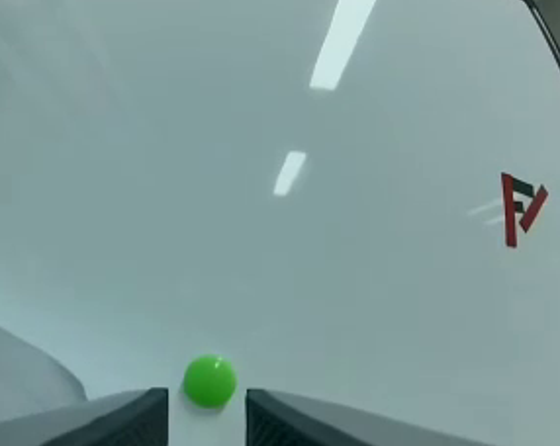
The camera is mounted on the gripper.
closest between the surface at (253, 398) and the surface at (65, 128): the surface at (253, 398)
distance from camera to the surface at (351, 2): 24.6 cm
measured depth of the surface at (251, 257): 17.5 cm
